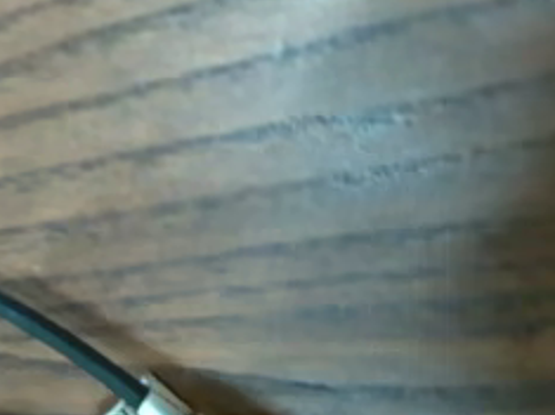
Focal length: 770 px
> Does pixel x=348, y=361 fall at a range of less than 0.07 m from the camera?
no
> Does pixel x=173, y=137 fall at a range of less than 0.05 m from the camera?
no
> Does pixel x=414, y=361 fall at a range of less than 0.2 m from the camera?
yes
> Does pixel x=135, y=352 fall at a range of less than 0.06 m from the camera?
no
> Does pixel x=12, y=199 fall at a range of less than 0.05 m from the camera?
no
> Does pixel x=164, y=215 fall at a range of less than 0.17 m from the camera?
yes
